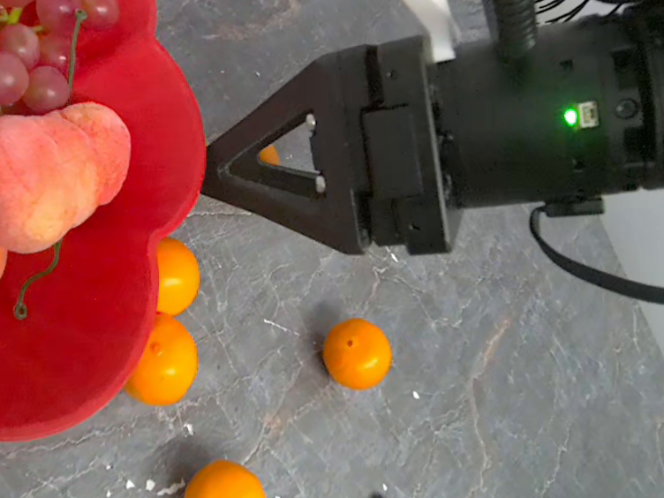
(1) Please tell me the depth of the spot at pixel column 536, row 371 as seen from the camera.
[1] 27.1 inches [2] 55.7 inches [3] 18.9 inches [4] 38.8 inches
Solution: [3]
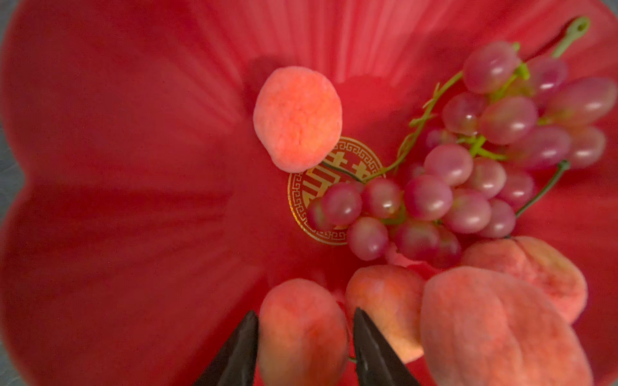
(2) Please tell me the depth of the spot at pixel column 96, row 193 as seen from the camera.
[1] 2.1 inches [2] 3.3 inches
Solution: [2]
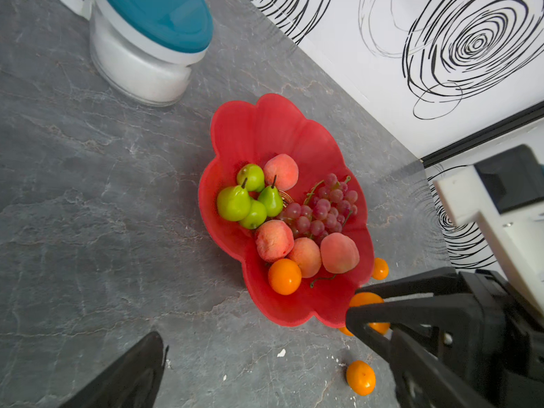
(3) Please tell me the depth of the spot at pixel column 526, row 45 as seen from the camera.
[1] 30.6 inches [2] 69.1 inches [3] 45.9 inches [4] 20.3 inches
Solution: [4]
